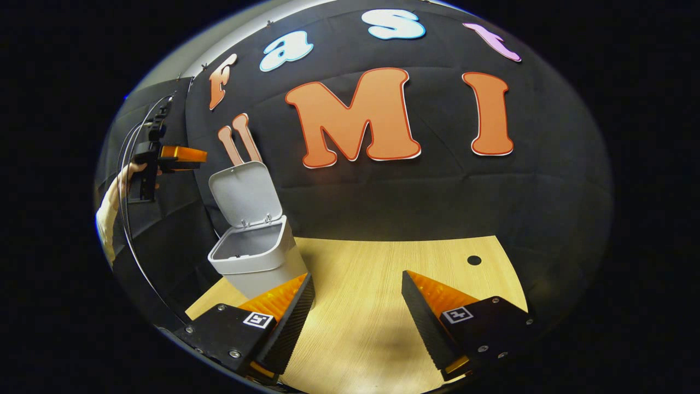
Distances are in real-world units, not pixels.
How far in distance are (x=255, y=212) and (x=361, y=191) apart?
0.333 metres

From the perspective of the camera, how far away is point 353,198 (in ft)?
1.917

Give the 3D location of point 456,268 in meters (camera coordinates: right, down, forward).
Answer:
(0.343, 0.240, 0.466)

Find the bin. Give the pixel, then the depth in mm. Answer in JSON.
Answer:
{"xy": [257, 262], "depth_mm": 300}

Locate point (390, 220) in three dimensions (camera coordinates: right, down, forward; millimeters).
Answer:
(138, 68, 602)

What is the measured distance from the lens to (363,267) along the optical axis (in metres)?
0.568

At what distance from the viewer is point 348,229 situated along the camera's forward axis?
0.678 m

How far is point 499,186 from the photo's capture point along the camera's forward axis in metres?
0.419

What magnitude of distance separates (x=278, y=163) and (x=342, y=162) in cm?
23.8

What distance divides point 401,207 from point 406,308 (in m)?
0.351

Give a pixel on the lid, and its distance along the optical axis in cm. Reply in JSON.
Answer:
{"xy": [243, 192], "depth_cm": 42.3}

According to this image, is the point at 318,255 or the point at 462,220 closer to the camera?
the point at 462,220

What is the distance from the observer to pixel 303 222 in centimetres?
71.6

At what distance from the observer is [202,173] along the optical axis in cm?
71.5

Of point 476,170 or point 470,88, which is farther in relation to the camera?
point 476,170

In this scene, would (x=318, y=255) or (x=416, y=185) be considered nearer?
(x=416, y=185)

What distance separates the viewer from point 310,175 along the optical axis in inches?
22.47

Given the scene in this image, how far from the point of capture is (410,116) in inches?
15.35

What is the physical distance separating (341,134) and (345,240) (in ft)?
1.575

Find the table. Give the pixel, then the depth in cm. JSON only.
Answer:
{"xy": [361, 284], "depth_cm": 49.3}
